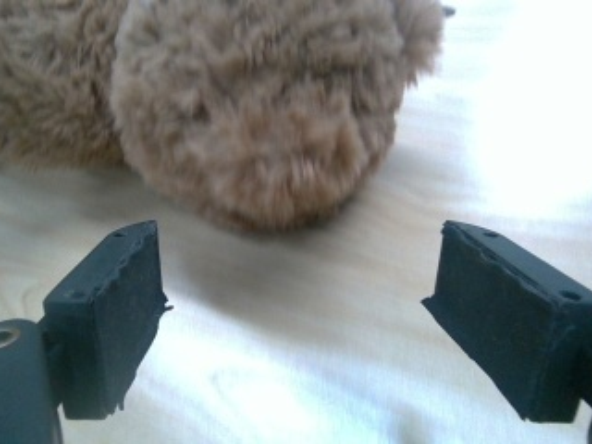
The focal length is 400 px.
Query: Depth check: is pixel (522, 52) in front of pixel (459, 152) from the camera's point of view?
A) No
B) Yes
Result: A) No
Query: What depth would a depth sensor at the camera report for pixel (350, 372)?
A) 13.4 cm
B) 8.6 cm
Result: A) 13.4 cm
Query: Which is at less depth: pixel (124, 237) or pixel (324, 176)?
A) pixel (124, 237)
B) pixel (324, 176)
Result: A) pixel (124, 237)
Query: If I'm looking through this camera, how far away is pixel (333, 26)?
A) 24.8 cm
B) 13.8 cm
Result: B) 13.8 cm
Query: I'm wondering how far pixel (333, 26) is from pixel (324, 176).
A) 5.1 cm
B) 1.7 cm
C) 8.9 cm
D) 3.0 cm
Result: A) 5.1 cm
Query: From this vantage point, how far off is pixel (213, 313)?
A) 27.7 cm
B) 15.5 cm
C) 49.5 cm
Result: B) 15.5 cm
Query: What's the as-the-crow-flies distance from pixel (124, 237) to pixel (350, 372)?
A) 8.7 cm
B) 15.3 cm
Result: A) 8.7 cm
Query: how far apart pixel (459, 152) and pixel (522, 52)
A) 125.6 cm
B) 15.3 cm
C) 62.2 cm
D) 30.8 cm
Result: B) 15.3 cm
